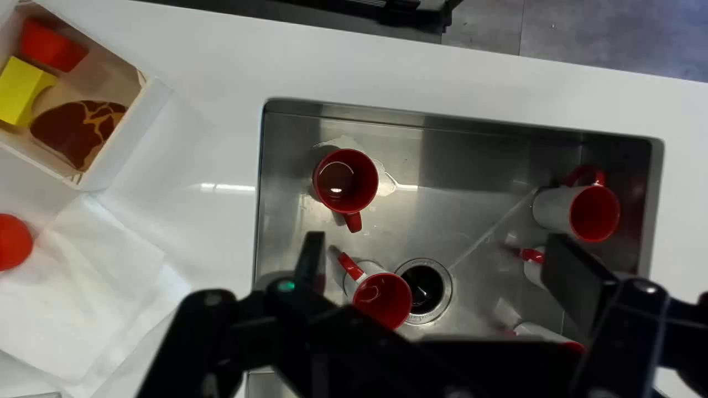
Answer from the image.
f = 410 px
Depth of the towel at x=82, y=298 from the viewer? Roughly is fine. 43cm.
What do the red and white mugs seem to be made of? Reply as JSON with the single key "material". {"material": "ceramic"}
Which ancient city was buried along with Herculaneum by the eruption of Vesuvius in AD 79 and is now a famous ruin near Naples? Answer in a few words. The city of Pompeii
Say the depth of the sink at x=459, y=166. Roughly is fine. 69cm.
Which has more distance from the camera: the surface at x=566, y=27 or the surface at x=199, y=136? The surface at x=566, y=27.
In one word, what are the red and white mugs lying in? Sink
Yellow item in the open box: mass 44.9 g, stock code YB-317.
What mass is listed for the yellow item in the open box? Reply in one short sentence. The listed mass of the yellow item is 44.9 g.
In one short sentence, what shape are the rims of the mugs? The rims of the mugs are round.
